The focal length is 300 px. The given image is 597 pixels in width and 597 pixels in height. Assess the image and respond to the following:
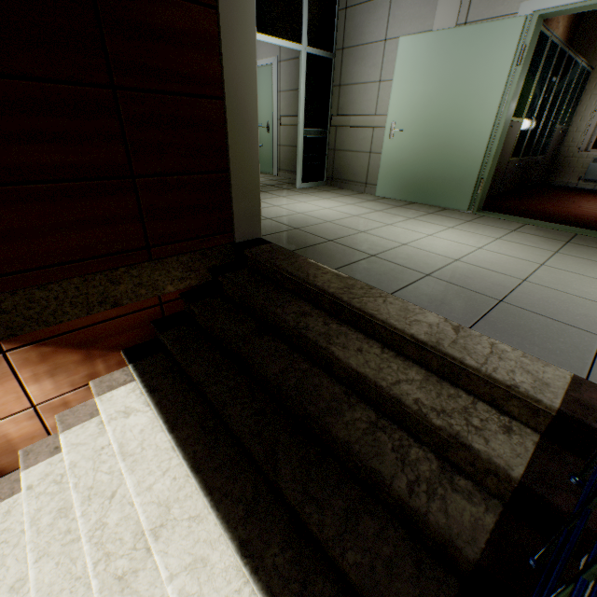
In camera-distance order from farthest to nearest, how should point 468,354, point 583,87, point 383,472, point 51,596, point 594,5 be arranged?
point 583,87
point 594,5
point 51,596
point 468,354
point 383,472

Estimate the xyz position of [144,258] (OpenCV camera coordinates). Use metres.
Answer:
(-1.18, -0.30, 2.29)

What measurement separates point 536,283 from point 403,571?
2063 mm

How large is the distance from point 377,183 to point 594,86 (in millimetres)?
5680

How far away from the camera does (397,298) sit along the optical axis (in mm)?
1911

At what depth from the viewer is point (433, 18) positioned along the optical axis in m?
3.81

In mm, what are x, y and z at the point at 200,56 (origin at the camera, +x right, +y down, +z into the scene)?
(-667, -1641, 2023)

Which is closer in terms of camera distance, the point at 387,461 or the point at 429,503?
the point at 429,503

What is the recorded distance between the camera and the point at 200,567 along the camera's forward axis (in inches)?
54.6

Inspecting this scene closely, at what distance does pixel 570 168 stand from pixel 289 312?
8500 mm

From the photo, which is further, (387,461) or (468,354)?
(468,354)

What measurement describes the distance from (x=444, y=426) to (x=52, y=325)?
244 centimetres

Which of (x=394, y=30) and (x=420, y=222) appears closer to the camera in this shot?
(x=420, y=222)

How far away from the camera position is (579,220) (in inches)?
157

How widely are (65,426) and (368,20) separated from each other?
6.15m

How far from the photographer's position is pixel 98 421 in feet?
7.40

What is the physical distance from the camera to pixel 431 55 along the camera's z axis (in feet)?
12.4

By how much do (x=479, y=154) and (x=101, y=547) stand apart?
5.10 metres

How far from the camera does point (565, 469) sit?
1.13 m

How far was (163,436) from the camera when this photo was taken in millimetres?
1972

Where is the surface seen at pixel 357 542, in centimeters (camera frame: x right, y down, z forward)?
(24, 98, 120)

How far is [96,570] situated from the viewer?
59.1 inches

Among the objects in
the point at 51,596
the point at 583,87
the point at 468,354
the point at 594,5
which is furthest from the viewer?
the point at 583,87
